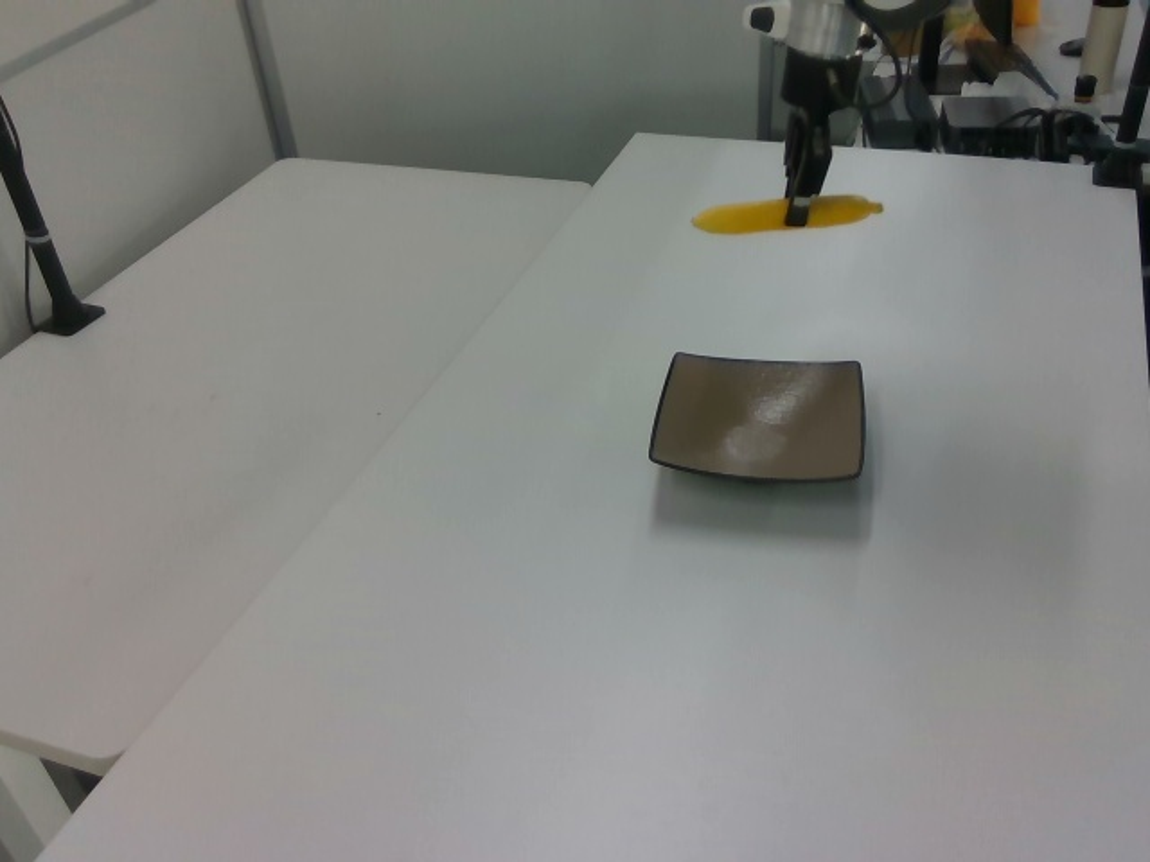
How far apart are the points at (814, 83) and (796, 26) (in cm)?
5.7
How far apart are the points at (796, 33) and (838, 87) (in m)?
0.067
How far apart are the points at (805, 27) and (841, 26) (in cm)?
3.4
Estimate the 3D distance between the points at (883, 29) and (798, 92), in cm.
15.0
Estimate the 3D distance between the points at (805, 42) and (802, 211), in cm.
17.8
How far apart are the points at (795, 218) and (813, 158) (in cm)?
8.8
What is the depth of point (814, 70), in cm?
107.4
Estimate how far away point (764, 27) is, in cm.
110.1
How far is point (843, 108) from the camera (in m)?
1.100
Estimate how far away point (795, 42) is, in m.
1.070
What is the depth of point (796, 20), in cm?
106.0
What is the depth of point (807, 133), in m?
1.106
